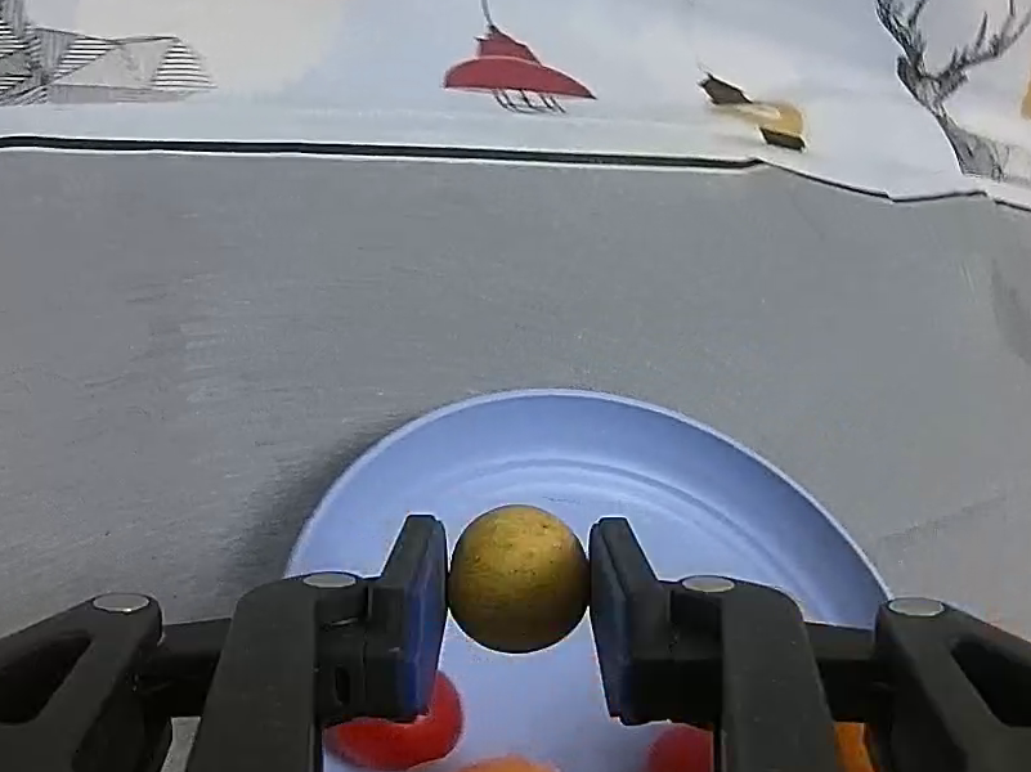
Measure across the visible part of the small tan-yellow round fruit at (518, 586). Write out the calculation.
Real size ~ 2.2 cm
Endpoints: (518, 506), (518, 652)
Apparent size = 652 - 506 = 146 px
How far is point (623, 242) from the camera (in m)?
0.405
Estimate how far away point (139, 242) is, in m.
0.310
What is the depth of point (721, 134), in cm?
47.7
